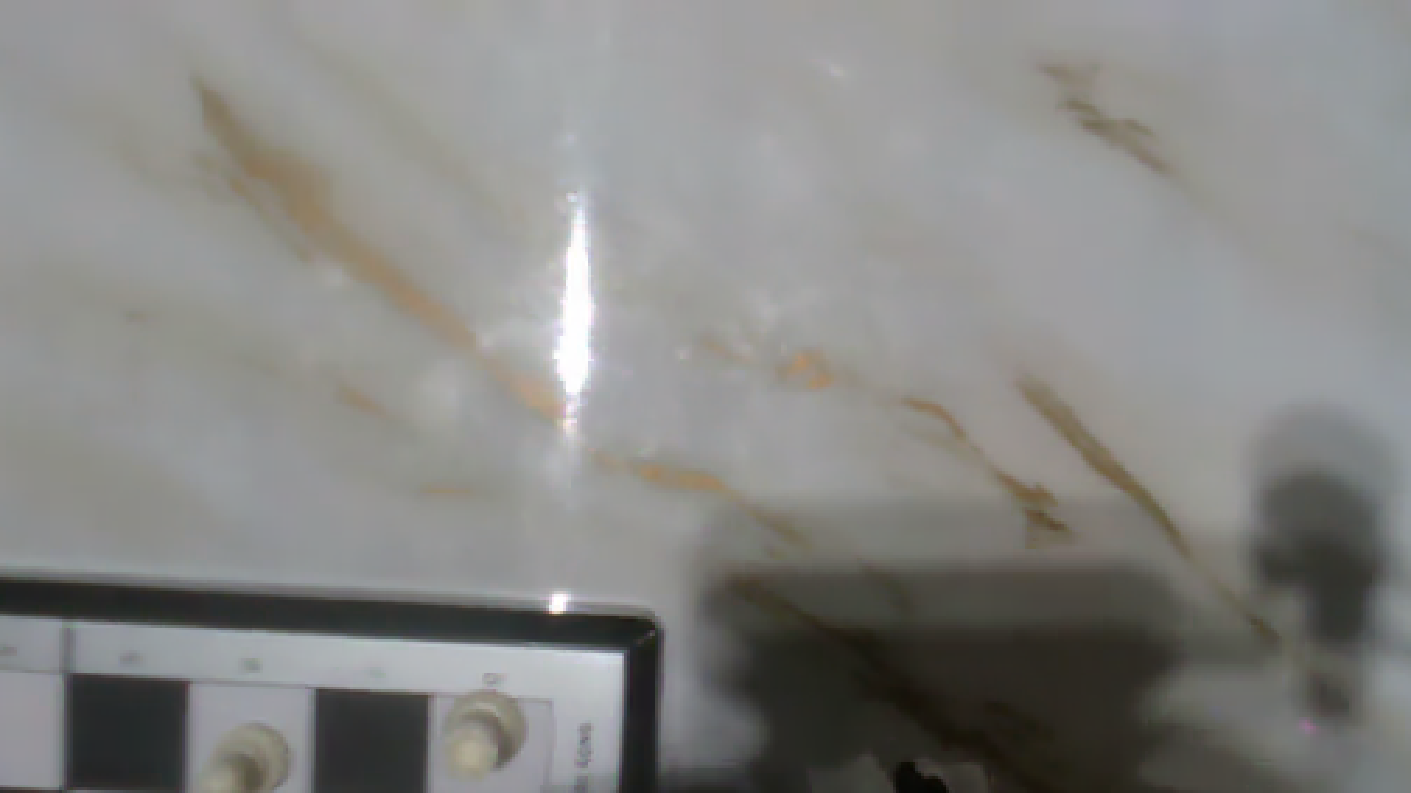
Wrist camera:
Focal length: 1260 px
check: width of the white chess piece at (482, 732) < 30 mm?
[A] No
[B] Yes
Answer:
[B]
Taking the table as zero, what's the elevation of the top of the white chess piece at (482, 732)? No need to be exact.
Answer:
17 mm
